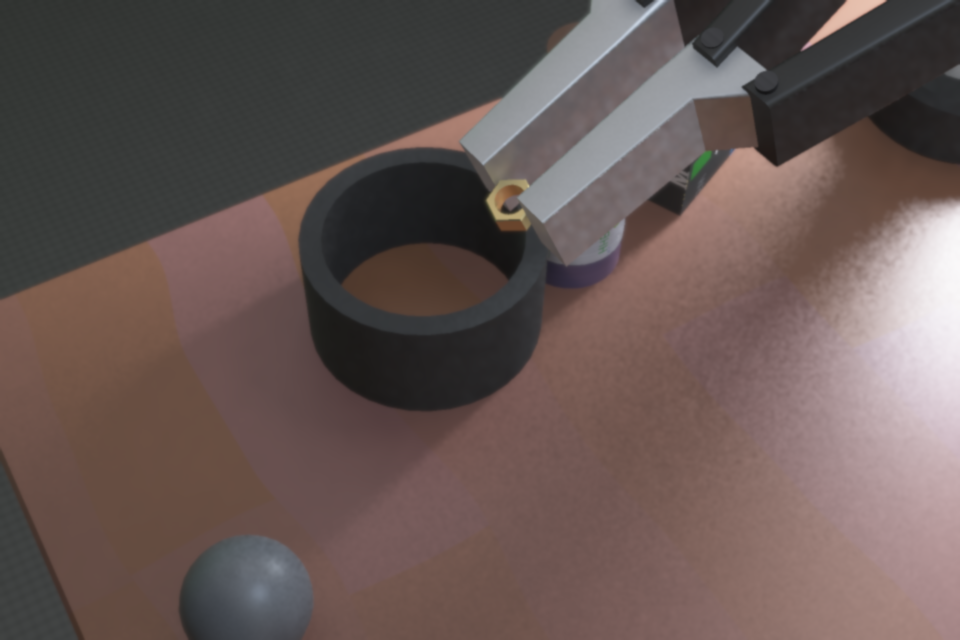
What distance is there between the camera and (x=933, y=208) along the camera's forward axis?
0.56 meters

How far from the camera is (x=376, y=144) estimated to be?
1.59 metres

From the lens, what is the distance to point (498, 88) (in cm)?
165.1

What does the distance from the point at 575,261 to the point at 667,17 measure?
0.24m

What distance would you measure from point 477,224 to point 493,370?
0.231 feet

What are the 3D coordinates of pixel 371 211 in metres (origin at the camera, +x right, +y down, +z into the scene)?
(-0.043, -0.043, 0.514)

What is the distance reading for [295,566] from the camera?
0.41m

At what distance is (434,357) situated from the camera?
0.46 metres

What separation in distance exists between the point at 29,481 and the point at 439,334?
15.9 centimetres

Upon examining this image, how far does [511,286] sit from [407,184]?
0.07 m

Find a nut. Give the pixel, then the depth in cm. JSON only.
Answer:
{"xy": [500, 197], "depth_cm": 27.5}

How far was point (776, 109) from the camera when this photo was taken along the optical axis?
0.826ft

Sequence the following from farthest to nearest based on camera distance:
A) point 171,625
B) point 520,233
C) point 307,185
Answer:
point 307,185, point 520,233, point 171,625

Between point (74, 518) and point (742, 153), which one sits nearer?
point (74, 518)

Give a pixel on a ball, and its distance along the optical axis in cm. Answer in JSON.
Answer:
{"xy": [246, 592], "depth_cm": 39.7}

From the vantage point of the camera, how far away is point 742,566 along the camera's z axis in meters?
0.45

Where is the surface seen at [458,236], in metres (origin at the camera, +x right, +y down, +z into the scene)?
(-0.009, -0.034, 0.533)

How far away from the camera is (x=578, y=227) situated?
26.7 centimetres
